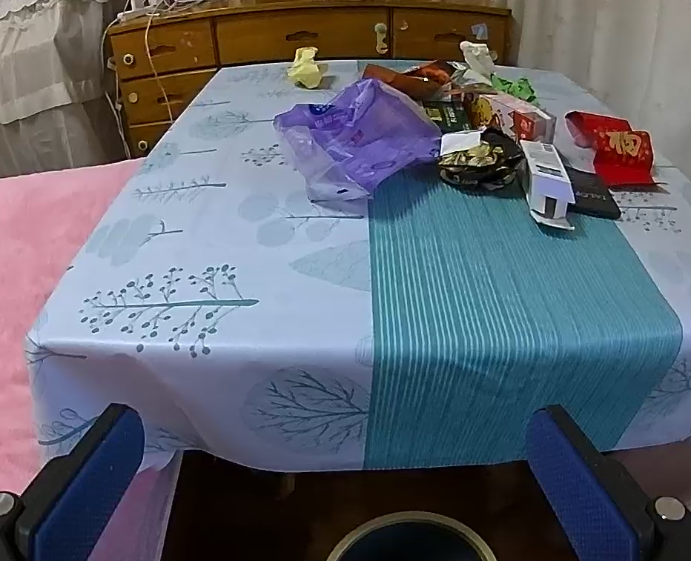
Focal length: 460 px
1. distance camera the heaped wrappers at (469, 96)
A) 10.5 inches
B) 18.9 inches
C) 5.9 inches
B
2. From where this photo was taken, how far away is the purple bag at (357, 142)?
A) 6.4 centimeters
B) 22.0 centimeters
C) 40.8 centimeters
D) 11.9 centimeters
C
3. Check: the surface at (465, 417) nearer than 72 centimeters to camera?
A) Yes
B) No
A
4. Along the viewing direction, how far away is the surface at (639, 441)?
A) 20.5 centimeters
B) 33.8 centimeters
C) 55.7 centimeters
B
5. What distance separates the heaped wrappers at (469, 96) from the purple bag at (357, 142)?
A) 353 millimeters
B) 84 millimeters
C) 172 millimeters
C
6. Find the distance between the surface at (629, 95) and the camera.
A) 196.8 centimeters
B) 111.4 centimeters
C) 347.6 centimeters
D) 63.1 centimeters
D
